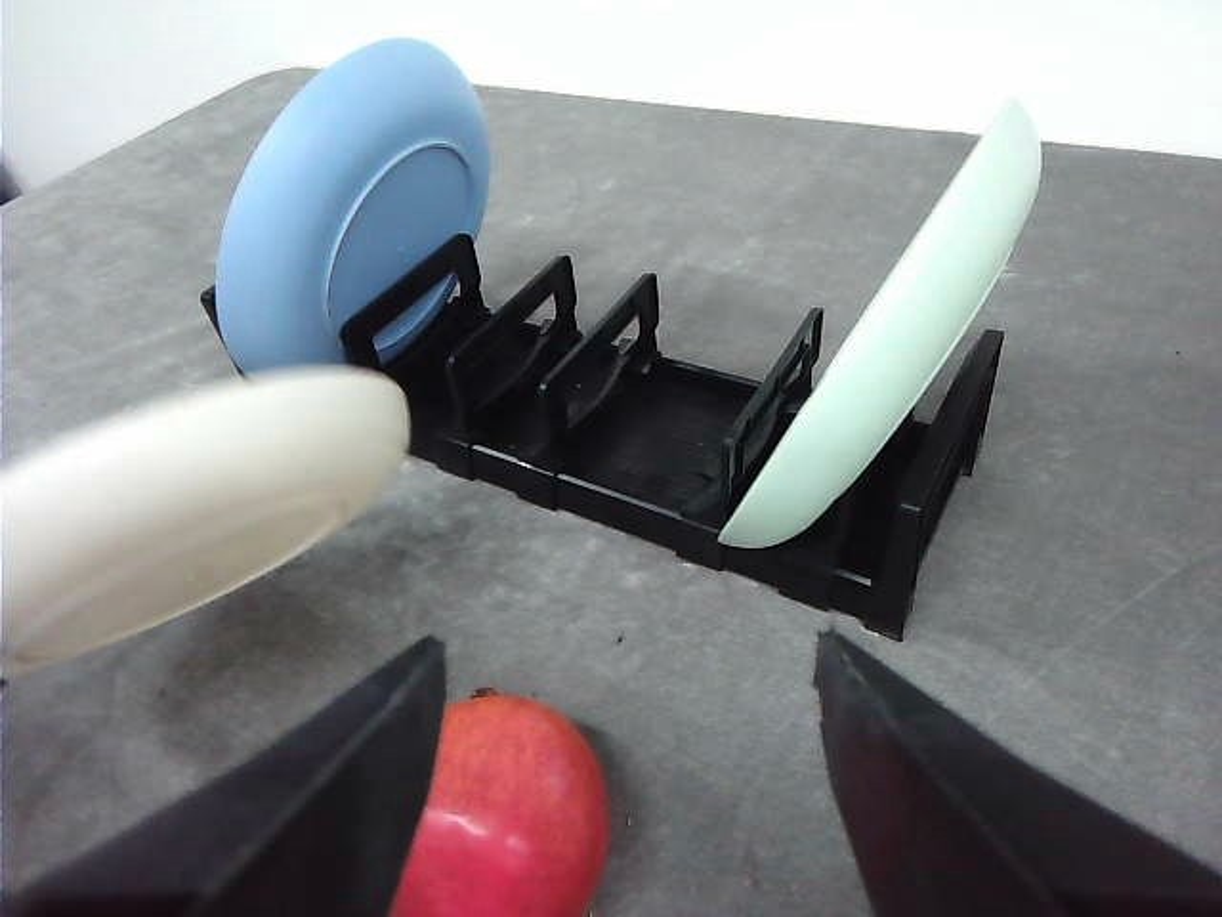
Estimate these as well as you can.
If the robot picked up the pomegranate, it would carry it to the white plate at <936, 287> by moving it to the right in the frame.
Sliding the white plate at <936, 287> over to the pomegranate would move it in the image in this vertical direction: down.
